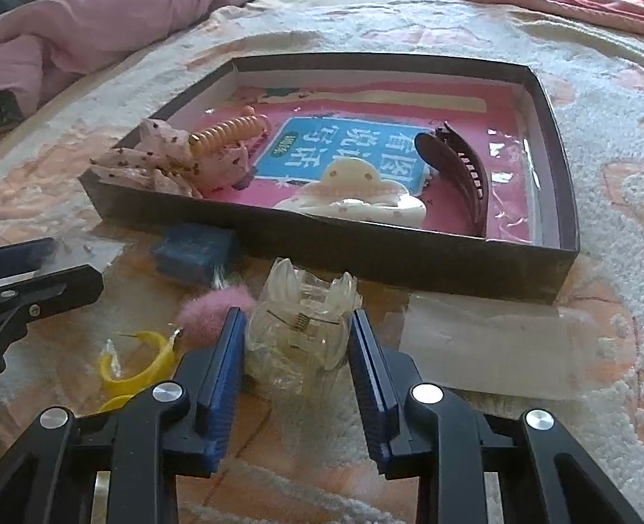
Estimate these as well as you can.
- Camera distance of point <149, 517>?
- ~45mm
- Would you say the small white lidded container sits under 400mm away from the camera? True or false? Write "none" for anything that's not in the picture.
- none
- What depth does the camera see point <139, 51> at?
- ~662mm
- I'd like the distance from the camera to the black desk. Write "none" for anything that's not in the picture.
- none
